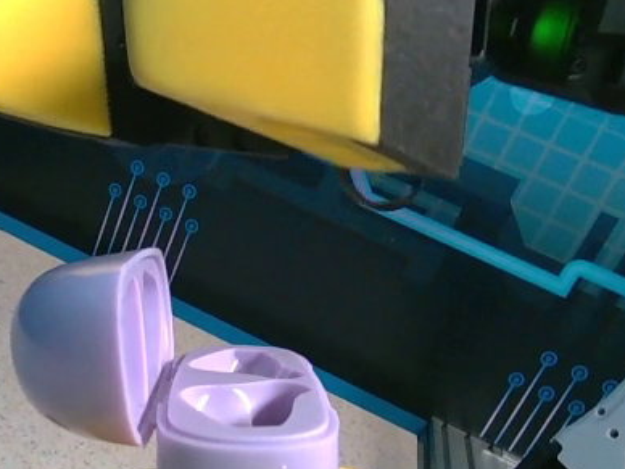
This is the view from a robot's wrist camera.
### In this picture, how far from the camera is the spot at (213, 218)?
Depth: 76.8 centimetres.

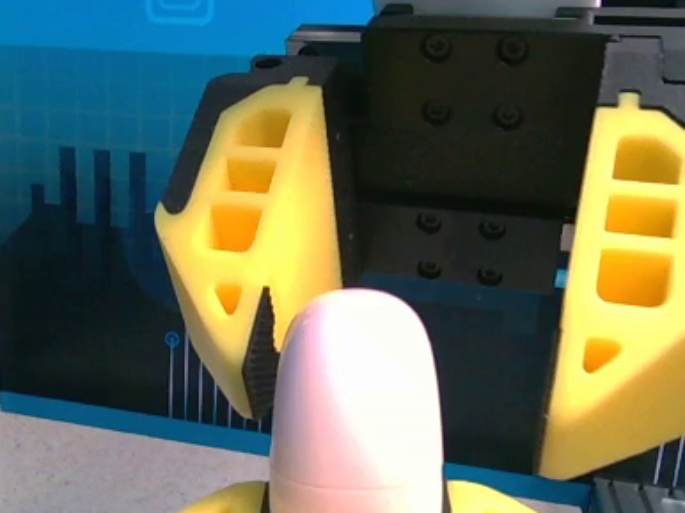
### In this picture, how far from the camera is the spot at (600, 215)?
Depth: 11.1 centimetres.

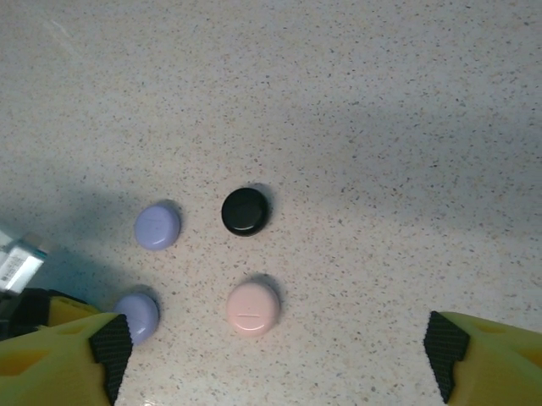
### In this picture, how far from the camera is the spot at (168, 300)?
Depth: 33.6 centimetres.

